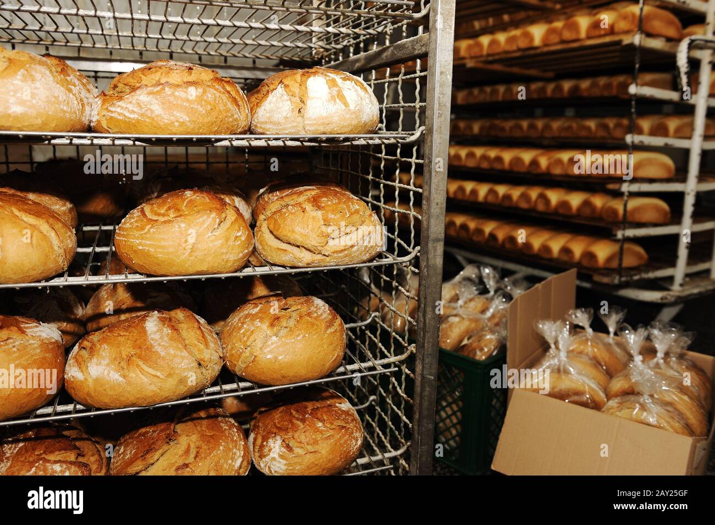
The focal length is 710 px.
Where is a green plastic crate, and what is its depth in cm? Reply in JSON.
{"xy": [467, 412], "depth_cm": 182.3}
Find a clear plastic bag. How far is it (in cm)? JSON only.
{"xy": [566, 370], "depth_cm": 175.6}
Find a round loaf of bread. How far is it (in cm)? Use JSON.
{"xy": [143, 360], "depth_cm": 132.4}
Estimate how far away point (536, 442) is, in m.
1.59
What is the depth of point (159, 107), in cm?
127.8
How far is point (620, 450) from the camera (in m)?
1.49
